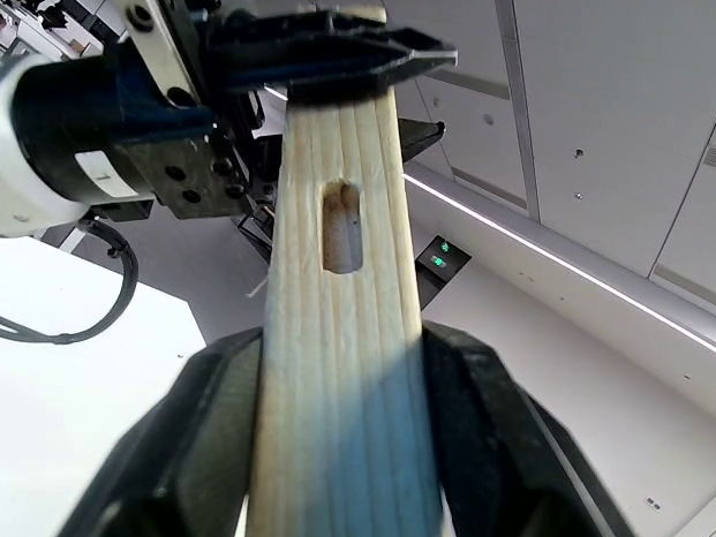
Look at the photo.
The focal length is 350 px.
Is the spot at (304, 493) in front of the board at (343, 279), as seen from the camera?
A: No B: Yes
B
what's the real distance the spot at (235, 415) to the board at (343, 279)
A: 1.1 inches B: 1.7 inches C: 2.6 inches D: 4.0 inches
B
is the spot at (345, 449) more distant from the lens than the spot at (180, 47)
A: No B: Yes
A
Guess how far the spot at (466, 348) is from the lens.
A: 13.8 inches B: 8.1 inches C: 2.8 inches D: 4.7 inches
C
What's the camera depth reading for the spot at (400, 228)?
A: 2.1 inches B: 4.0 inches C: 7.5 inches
B
